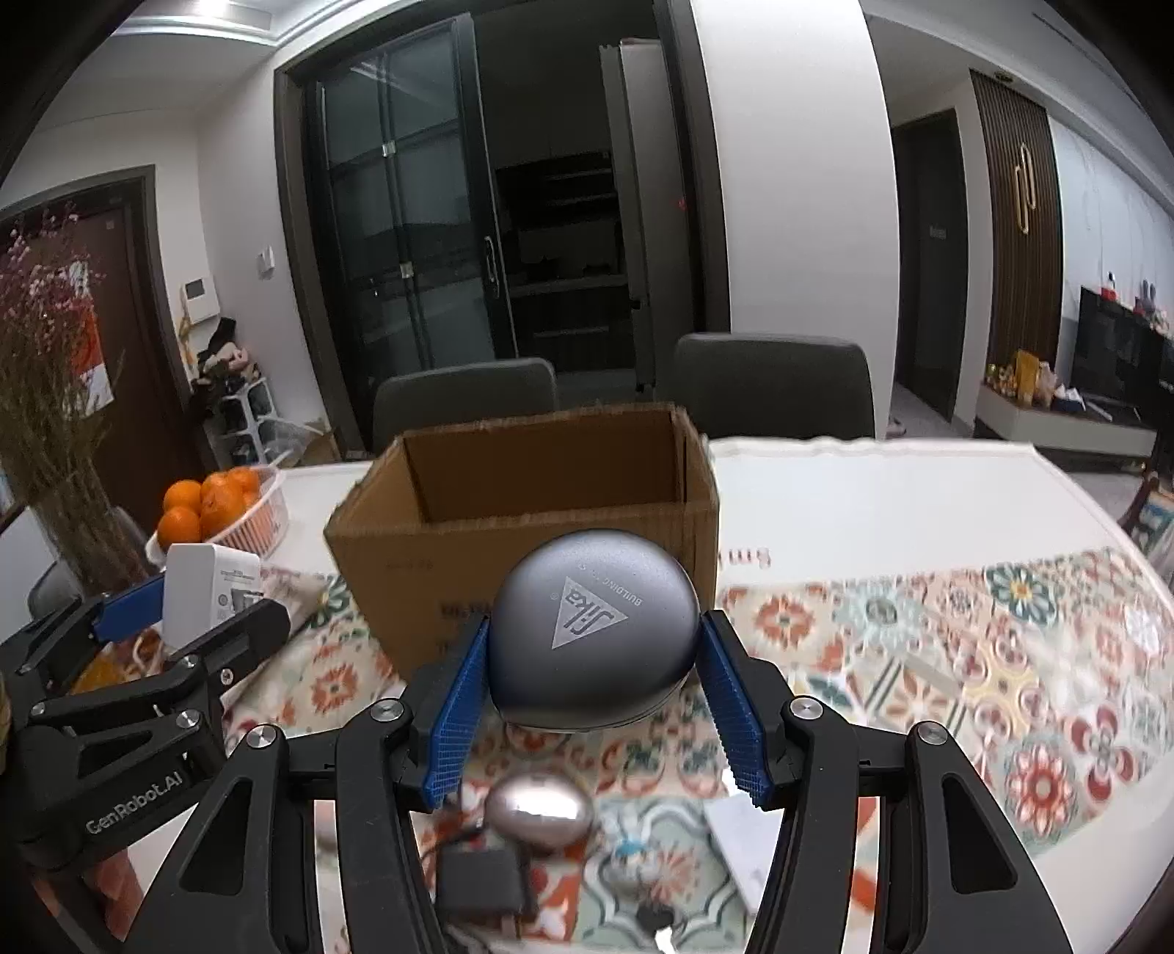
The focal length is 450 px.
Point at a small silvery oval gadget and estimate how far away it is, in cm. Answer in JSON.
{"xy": [593, 630], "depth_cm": 10.2}
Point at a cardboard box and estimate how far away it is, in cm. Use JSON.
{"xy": [425, 541], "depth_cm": 22.6}
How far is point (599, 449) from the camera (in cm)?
35.3
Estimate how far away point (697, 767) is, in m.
0.243
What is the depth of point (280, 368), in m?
1.522
